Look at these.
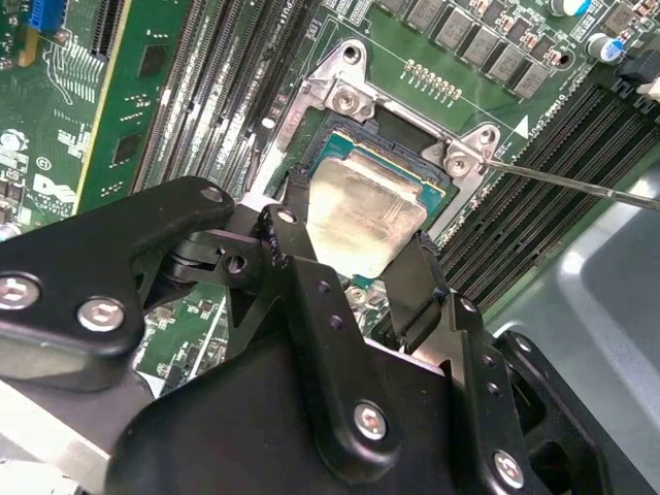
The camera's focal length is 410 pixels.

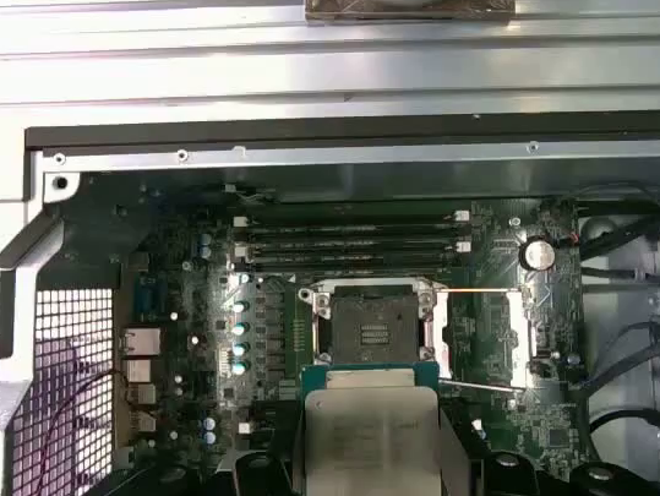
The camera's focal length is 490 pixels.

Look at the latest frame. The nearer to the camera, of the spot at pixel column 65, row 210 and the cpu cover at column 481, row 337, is the spot at pixel column 65, row 210.
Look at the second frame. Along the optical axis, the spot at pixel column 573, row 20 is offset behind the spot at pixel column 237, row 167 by 0.169 m.
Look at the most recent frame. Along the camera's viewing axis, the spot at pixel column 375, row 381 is 0.157 m out.
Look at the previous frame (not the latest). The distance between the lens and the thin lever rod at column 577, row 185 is 0.108 m.
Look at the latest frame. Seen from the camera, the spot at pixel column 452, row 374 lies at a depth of 0.327 m.
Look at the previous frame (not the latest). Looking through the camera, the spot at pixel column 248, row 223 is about 0.113 m away.
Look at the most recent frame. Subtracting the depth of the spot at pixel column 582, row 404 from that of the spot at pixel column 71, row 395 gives -0.049 m.
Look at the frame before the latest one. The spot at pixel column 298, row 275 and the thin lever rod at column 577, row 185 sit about 0.079 m from each other.
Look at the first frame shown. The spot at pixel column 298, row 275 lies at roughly 0.086 m from the camera.
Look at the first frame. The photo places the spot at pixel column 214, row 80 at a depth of 0.133 m.
